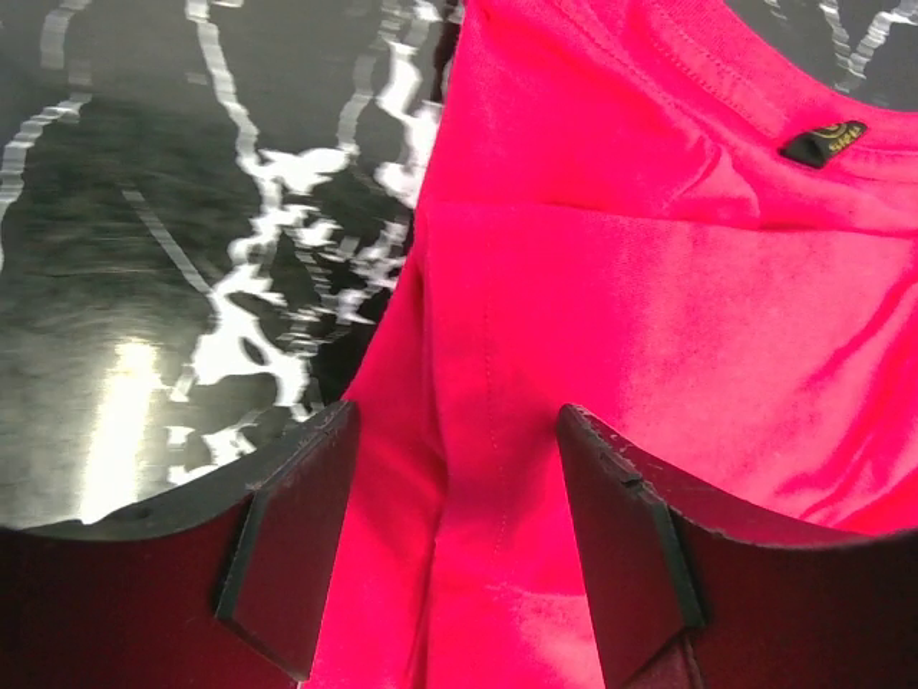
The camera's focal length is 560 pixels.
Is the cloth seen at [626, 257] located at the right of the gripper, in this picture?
Yes
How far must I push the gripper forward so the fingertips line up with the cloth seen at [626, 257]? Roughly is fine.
The cloth seen at [626, 257] is 4cm ahead.
